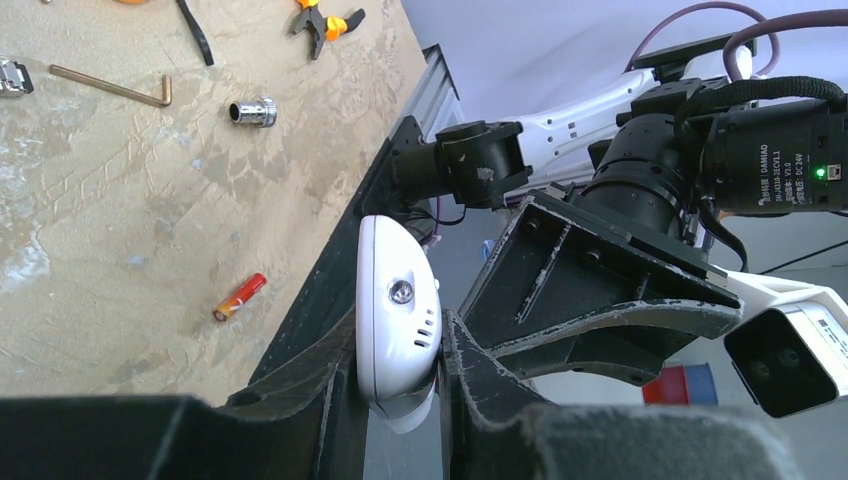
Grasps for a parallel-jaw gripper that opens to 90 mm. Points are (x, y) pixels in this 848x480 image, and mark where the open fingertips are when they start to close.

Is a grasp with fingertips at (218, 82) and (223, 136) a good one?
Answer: No

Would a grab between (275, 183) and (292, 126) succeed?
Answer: No

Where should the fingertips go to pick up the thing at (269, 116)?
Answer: [[243, 86], [250, 140]]

